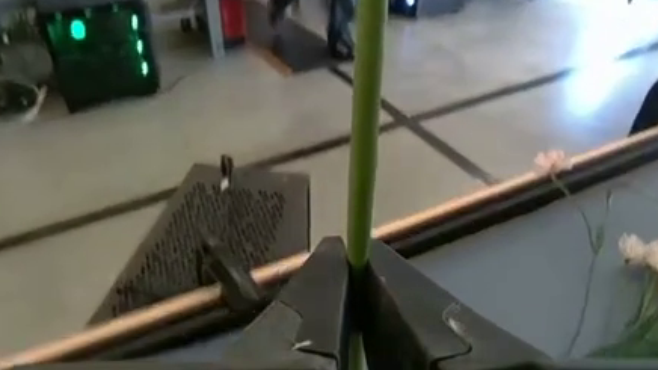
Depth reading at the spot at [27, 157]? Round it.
Approx. 2.0 m
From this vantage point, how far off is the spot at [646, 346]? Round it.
Approx. 0.3 m
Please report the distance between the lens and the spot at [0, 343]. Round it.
Approx. 1.3 m
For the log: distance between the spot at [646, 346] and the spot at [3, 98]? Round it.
Approx. 2.7 m
